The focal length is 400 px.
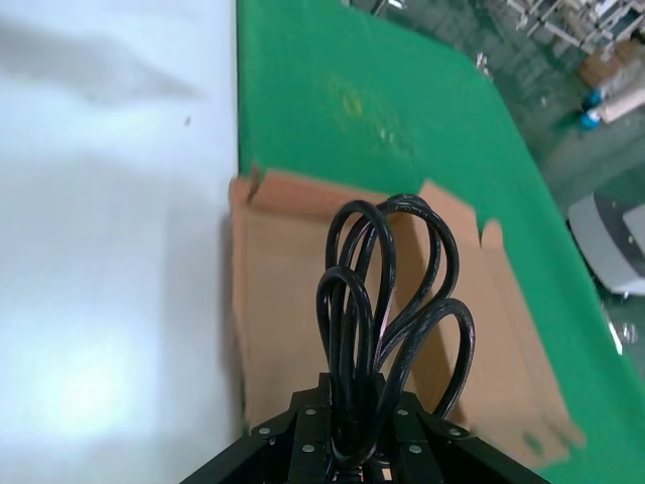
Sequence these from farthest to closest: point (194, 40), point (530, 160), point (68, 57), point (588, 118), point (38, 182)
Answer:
point (588, 118) → point (530, 160) → point (194, 40) → point (68, 57) → point (38, 182)

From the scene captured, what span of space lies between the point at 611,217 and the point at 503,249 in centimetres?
189.1

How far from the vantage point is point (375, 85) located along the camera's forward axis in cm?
65.7

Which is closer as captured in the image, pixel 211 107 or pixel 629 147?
pixel 211 107

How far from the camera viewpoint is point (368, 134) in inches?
22.78

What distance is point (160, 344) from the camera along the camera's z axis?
1.035 ft

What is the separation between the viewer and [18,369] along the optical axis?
0.27 m

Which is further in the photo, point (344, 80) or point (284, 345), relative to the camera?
point (344, 80)

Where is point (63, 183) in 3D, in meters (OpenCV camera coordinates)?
(-0.231, -0.054, 0.347)

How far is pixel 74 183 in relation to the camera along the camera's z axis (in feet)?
1.15

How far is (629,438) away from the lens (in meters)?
0.50

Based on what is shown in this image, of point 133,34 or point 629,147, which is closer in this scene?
point 133,34

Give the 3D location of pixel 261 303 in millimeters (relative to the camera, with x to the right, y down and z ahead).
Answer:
(-58, 54, 363)

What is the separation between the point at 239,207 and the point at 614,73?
5055 millimetres

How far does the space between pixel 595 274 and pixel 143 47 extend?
2.22 metres

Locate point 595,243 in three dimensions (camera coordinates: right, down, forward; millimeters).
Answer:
(1349, -4, 1951)

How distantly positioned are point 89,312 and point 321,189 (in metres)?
0.23

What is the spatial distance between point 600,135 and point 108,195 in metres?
4.25

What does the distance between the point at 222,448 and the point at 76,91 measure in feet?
1.22

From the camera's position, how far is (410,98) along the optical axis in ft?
2.25

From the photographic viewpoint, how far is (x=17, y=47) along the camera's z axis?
39.6cm

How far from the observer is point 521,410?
1.371 feet

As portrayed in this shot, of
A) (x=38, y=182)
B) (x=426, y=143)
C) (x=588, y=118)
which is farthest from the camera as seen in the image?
(x=588, y=118)
